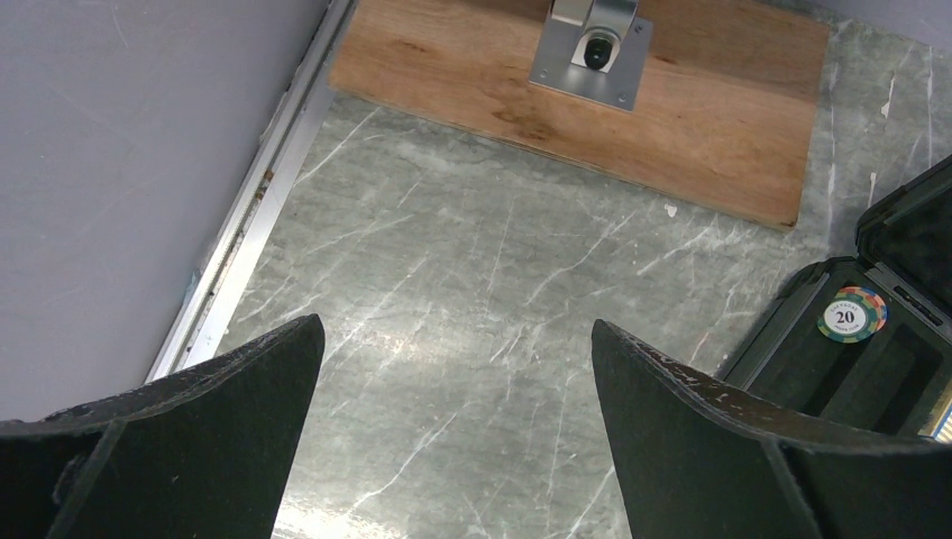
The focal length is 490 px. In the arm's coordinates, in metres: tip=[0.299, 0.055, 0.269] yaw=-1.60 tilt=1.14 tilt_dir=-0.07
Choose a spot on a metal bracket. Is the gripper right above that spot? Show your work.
Metal bracket: pixel (586, 23)
Where the gripper would land: (440, 372)
Error right in the image ≈ 0.110 m
Error up in the image ≈ 0.276 m
Image right, in the arm's axes = (cos(yaw), sin(yaw)) = (cos(-1.60), sin(-1.60)) = (-0.029, -1.000)
Image up, in the arm's axes = (-sin(yaw), cos(yaw)) = (1.000, -0.029)
Move = error right * image right + error up * image up = 0.110 * (-0.029, -1.000) + 0.276 * (1.000, -0.029) = (0.273, -0.118) m
Target = tip + move = (0.299, 0.055) + (0.273, -0.118) = (0.572, -0.063) m
Distance to move = sqrt(0.273^2 + (-0.118)^2) = 0.297 m
Lined up (within 0.02 m)? 0.297 >= 0.02, so no
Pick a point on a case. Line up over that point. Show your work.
Case: pixel (870, 384)
Where the gripper would land: (440, 372)
Error right in the image ≈ 0.337 m
Error up in the image ≈ -0.009 m
Image right, in the arm's axes = (cos(yaw), sin(yaw)) = (cos(-1.60), sin(-1.60)) = (-0.029, -1.000)
Image up, in the arm's axes = (-sin(yaw), cos(yaw)) = (1.000, -0.029)
Move = error right * image right + error up * image up = 0.337 * (-0.029, -1.000) + (-0.009) * (1.000, -0.029) = (-0.019, -0.337) m
Target = tip + move = (0.299, 0.055) + (-0.019, -0.337) = (0.280, -0.282) m
Distance to move = sqrt((-0.019)^2 + (-0.337)^2) = 0.338 m
Lined up before moving (within 0.02 m)? 0.338 >= 0.02, so no
